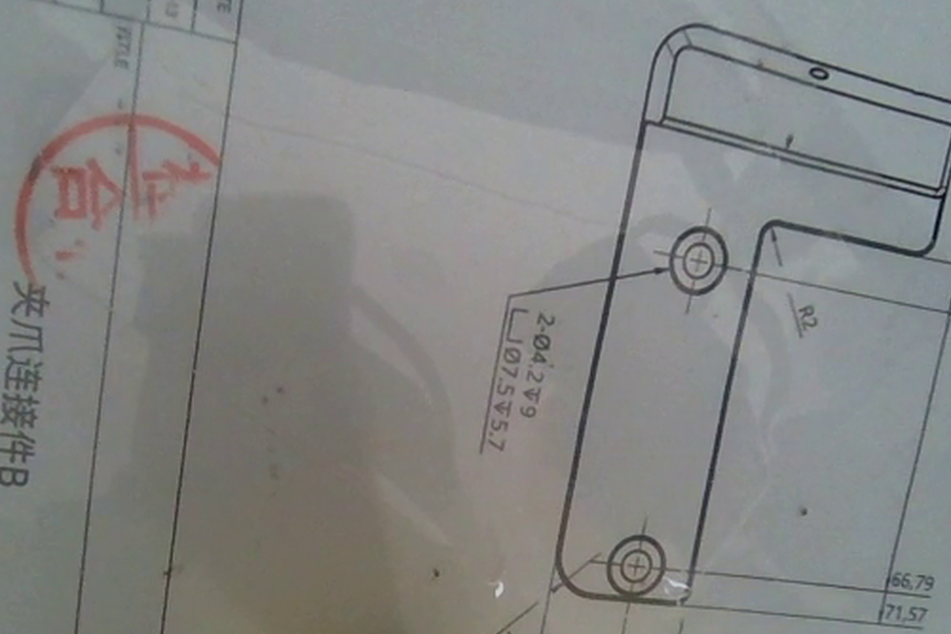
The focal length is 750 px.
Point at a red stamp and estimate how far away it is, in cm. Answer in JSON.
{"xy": [116, 167], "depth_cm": 8.3}
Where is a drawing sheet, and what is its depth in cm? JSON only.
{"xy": [276, 329], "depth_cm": 8.9}
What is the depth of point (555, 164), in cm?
9.3
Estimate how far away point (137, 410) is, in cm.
8.7
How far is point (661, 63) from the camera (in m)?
0.094
